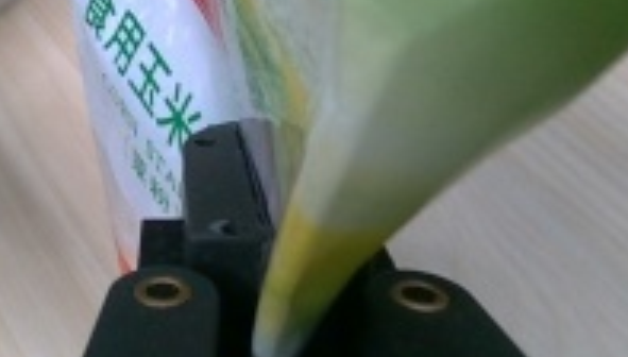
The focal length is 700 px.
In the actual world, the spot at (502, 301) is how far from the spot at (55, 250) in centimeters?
approximately 16.1 cm
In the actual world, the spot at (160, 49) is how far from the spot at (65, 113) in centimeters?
approximately 16.9 cm
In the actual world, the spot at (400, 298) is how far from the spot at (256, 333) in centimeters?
approximately 1.7 cm
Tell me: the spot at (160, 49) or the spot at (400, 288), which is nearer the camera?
the spot at (400, 288)
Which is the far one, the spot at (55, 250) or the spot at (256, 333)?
the spot at (55, 250)
